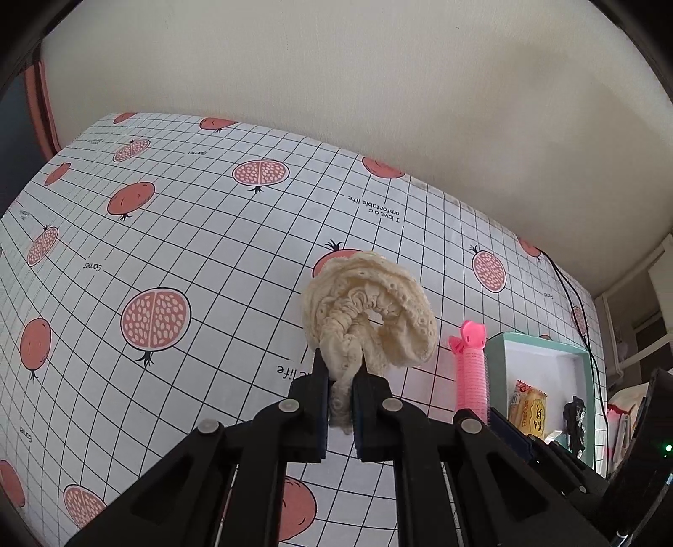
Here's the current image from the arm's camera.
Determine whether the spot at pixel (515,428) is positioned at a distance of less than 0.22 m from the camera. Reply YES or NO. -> YES
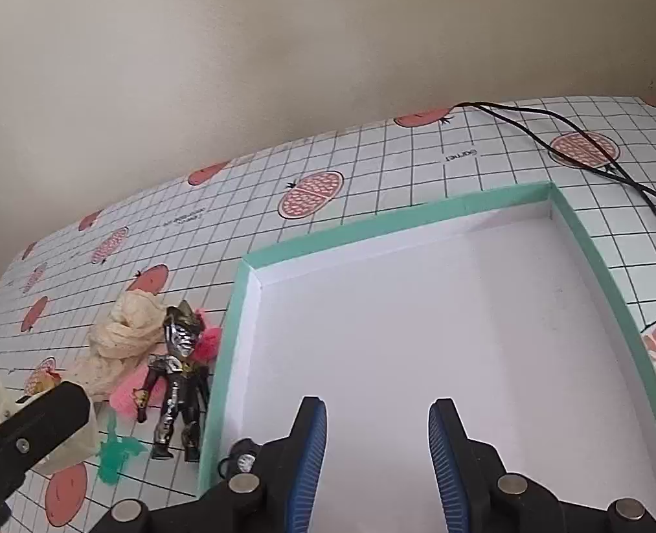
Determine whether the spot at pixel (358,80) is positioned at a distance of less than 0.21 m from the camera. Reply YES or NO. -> NO
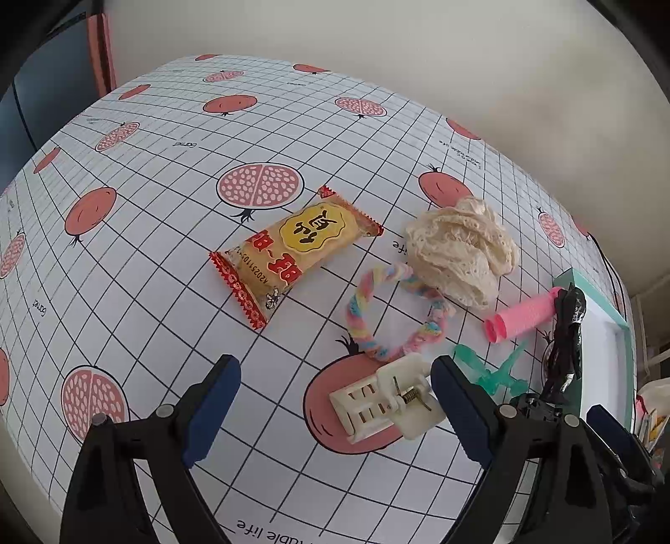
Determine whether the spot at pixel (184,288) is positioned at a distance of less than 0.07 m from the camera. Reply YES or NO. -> NO
